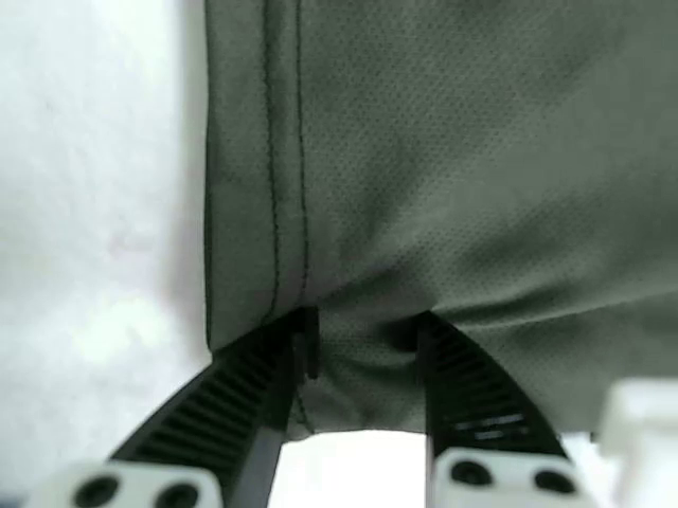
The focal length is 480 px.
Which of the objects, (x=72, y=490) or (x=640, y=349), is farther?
(x=640, y=349)

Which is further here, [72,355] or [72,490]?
[72,355]

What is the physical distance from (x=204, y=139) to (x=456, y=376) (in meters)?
0.080

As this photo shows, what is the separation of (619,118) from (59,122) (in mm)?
135

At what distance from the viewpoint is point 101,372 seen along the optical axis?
142 mm

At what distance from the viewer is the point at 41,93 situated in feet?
0.368

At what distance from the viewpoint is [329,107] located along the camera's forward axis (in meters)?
0.111

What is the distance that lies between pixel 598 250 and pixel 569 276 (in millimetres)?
10

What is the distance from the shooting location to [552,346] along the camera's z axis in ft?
0.449

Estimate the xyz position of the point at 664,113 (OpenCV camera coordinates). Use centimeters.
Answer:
(8.2, -3.2, 11.7)

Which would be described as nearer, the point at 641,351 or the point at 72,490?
the point at 72,490

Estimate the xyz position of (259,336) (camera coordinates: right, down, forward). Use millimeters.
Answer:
(-16, 21, 114)

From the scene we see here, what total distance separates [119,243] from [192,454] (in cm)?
6.4

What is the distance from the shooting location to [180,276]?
132 mm

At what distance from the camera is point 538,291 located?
13.2 cm

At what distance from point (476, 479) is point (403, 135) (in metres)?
0.073

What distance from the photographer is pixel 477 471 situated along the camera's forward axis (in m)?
0.080

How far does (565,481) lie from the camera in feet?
0.253

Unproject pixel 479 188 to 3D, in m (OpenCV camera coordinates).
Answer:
(0.038, -0.015, 0.121)

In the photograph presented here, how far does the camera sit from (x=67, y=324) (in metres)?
0.136

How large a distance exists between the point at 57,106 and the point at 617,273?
15.0 centimetres
